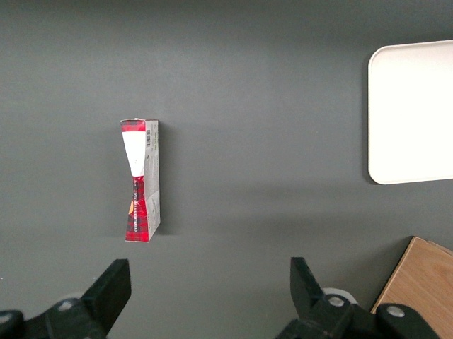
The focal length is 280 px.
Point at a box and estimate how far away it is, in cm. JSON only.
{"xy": [140, 132], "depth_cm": 44.0}
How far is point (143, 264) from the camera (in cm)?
58.9
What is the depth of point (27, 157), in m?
0.547
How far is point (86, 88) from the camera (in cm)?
52.5
